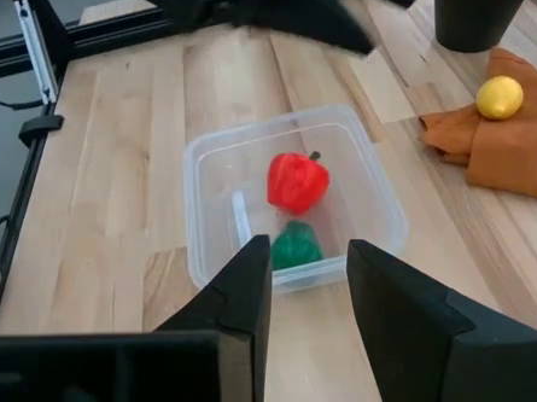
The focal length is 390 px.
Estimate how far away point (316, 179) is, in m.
0.361
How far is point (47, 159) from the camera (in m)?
0.507
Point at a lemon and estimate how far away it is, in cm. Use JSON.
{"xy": [500, 94], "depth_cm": 40.0}
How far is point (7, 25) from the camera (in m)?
3.004
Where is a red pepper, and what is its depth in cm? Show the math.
Position in the image: (298, 176)
Opposite edges: (298, 153), (298, 215)
Apparent size = 215 − 153 = 62 px
Real size ≈ 5.7 cm
Distance from the camera = focal length × real size ÷ apparent size = 390 × 5.7 ÷ 62 = 35.9 cm
